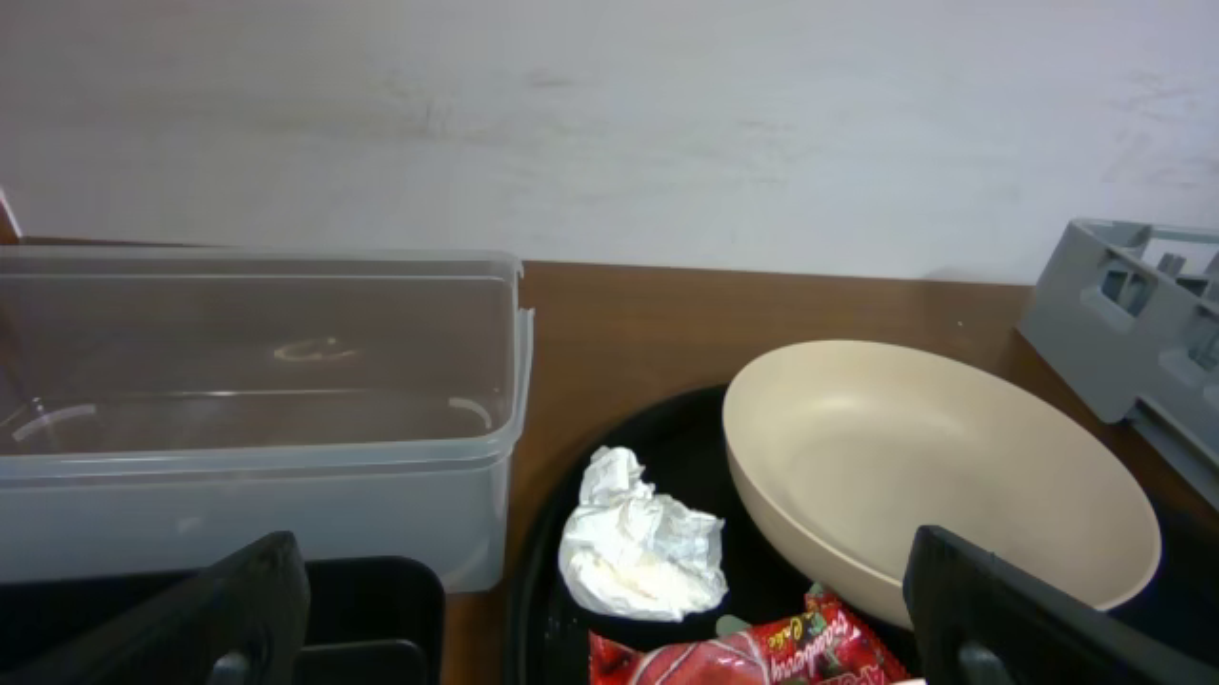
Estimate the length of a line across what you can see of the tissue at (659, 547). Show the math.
True span ≈ 7.7 cm
Opposite edges: (571, 515), (721, 570)
Span in pixels = √((721 - 571)² + (570 - 515)²) = 160 px
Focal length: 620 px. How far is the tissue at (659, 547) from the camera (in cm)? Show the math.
Distance from the camera = focal length · true span / span in pixels = 620 · 7.7 / 160 = 29.8 cm
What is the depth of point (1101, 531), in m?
0.32
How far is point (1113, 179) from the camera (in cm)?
60.2
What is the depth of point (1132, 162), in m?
0.59
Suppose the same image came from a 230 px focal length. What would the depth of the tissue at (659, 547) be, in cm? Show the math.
Distance from the camera = focal length · true span / span in pixels = 230 · 7.7 / 160 = 11.1 cm
